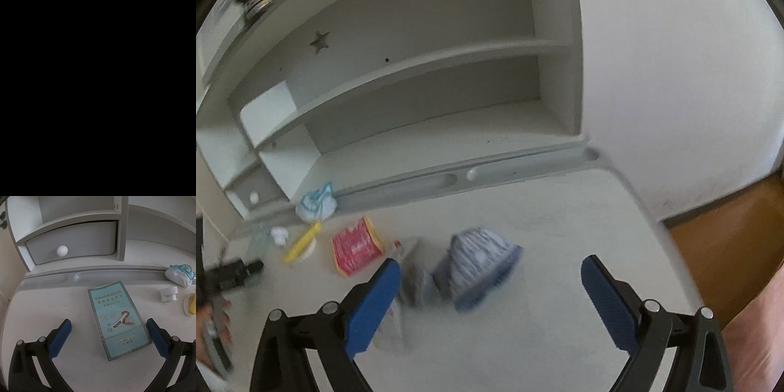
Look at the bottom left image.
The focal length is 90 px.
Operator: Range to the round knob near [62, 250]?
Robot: 18.4 cm
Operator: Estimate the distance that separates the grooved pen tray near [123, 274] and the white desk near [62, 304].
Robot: 12.1 cm
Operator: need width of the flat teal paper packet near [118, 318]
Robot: 5.7 cm
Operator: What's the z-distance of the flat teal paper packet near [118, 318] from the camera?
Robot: 11.6 cm
